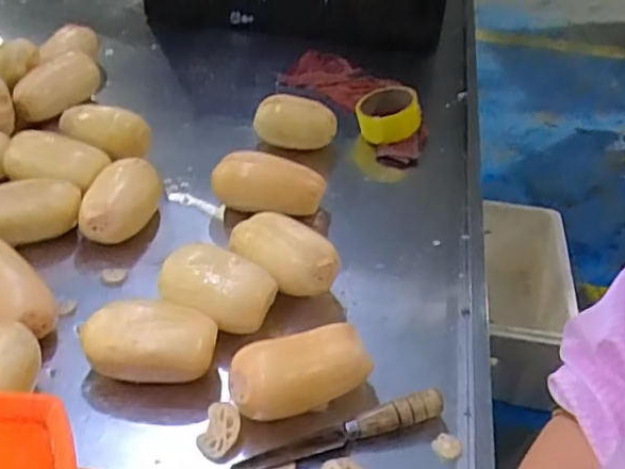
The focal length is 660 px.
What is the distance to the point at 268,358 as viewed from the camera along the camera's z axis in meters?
0.599

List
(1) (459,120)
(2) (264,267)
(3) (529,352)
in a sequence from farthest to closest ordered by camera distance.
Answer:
(3) (529,352) → (1) (459,120) → (2) (264,267)

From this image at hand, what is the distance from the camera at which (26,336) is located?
1.996ft

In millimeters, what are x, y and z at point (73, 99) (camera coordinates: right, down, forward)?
(-371, -210, 1036)

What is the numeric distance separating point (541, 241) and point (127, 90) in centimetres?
122.4

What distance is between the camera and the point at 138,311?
630 millimetres

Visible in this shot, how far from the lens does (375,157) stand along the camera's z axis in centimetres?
99.9

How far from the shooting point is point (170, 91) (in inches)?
43.27

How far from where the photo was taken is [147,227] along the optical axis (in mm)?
836

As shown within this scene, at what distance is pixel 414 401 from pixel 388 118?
1.664ft

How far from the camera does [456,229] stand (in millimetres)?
886

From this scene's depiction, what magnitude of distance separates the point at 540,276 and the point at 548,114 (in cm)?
100.5

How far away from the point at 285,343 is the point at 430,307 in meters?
0.207

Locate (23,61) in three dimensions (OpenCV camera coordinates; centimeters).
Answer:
(-42.0, -25.2, 97.0)

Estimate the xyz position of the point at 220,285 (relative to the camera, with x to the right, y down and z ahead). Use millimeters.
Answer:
(-93, 52, 678)

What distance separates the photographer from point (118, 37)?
1.238 metres

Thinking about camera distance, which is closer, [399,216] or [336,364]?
[336,364]

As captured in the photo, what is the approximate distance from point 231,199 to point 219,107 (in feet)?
1.257

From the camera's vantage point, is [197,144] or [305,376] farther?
[197,144]

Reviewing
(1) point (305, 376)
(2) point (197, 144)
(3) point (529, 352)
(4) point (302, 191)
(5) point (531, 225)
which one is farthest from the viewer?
(5) point (531, 225)

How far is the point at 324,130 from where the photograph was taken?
100.4 centimetres

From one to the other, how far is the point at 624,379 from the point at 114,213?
575mm

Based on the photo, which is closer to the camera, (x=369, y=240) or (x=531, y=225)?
(x=369, y=240)
